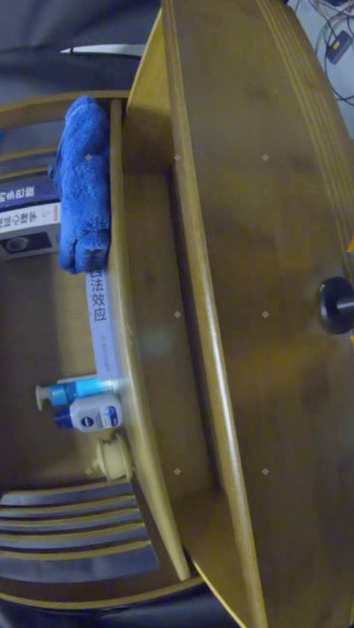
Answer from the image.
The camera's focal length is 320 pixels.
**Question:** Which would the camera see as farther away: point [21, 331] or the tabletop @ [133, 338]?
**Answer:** point [21, 331]

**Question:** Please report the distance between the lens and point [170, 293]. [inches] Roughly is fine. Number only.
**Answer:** 17

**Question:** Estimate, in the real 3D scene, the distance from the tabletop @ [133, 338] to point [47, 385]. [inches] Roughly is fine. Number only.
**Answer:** 17

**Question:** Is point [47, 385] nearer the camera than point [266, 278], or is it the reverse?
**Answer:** point [266, 278]

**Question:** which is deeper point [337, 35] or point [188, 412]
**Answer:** point [337, 35]

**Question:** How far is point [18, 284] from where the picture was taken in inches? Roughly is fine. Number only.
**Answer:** 24

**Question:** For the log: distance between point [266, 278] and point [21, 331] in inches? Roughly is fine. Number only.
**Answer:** 25

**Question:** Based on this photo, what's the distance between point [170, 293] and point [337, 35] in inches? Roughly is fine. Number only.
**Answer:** 43

